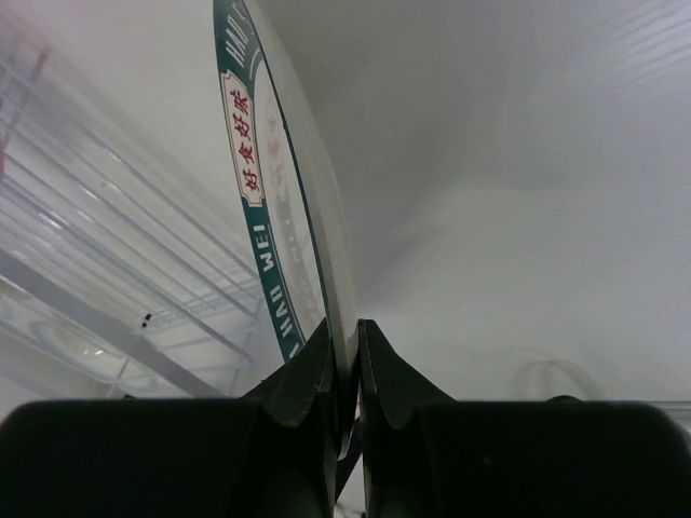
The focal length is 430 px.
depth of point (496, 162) 19.7 centimetres
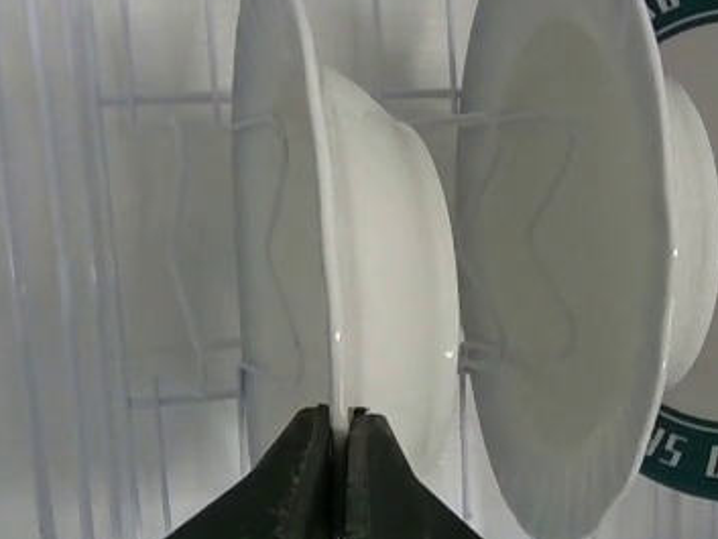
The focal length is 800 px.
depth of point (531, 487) 22.6 centimetres
